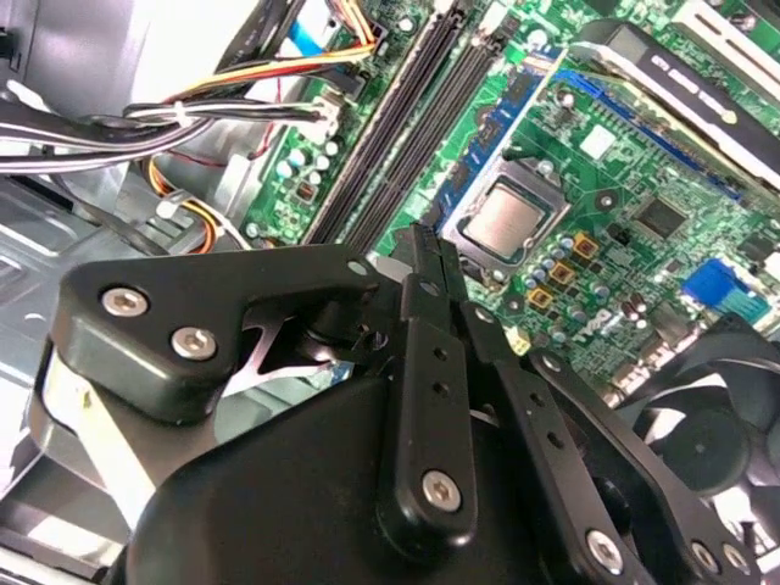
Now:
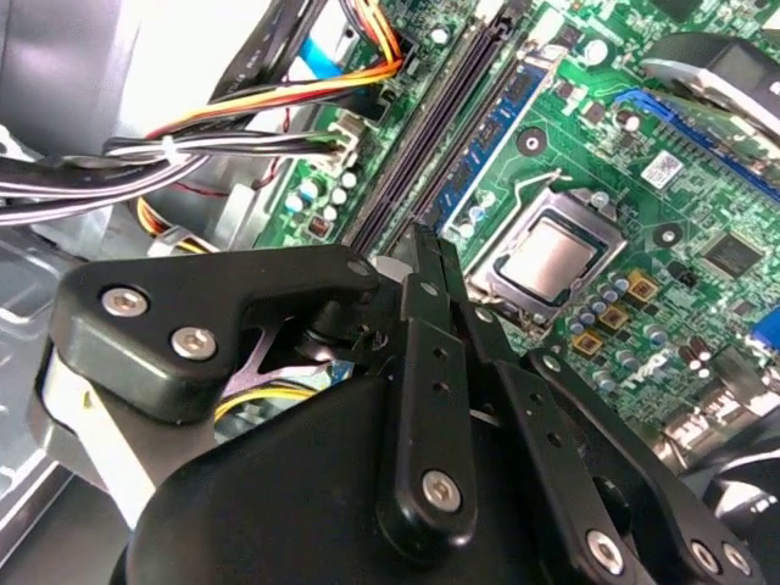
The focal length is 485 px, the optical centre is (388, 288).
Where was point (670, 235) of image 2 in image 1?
[608, 200]
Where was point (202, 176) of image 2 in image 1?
[204, 148]
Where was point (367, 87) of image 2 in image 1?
[346, 65]
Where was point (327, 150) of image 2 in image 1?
[311, 118]
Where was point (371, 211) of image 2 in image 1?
[350, 177]
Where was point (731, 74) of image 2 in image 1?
[622, 49]
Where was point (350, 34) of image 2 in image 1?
[333, 24]
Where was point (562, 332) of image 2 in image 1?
[519, 288]
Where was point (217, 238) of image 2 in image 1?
[216, 204]
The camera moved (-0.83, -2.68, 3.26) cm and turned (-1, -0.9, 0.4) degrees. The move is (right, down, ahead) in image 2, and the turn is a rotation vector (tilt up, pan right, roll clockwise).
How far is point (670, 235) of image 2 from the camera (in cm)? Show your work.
Match in image 1: (608, 200)
Lens distortion: small
With the camera's turn undone = (608, 200) rotated by (1, 0.9, -0.4) degrees = (617, 189)
Disparity in x = 617 − 670 = -53 px
Pixels from centre = 617 − 388 = 229 px
Depth = (focal length × move right − pixels from centre × move ahead) ÷ disparity = (485 × (-0.83) − 229 × 3.26) ÷ (-53) = (-402.55 − 746.54) ÷ (-53) = -1149.09 ÷ (-53) = 21.7 cm
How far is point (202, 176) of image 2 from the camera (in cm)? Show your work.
Match in image 1: (204, 148)
Lens distortion: small
With the camera's turn undone = (204, 148) rotated by (1, 0.9, -0.4) degrees = (211, 141)
Disparity in y = 141 − 176 = -35 px
Pixels from centre = 141 − 288 = -147 px
Depth = (focal length × move down − pixels from centre × move ahead) ÷ disparity = (485 × (-2.68) − (-147) × 3.26) ÷ (-35) = (-1299.8 − (-479.22)) ÷ (-35) = -820.58 ÷ (-35) = 23.4 cm
